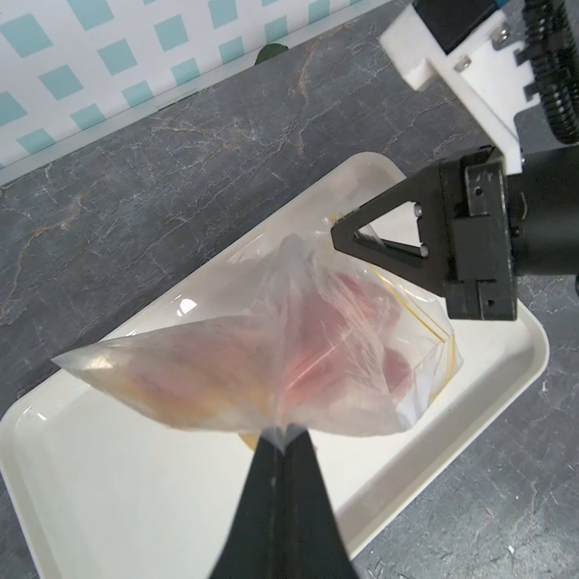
How far am I from the white tray @ (125, 491), measured at the fingertips? Use mm. Leave out the unit.
247
